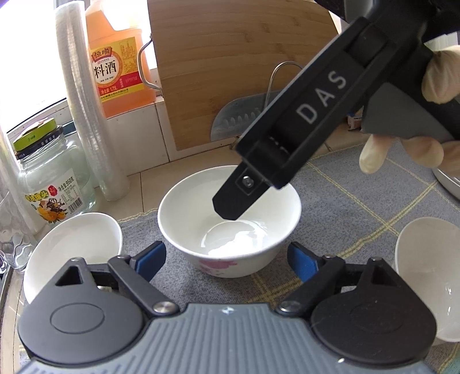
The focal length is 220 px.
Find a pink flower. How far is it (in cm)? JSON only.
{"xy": [211, 264], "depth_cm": 13.2}
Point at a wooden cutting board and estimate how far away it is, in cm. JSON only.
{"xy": [218, 51], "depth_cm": 24.9}
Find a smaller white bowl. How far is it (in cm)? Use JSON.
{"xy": [222, 248], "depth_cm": 18.8}
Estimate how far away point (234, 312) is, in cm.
5.4
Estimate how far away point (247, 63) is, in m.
0.263
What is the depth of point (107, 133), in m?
0.255
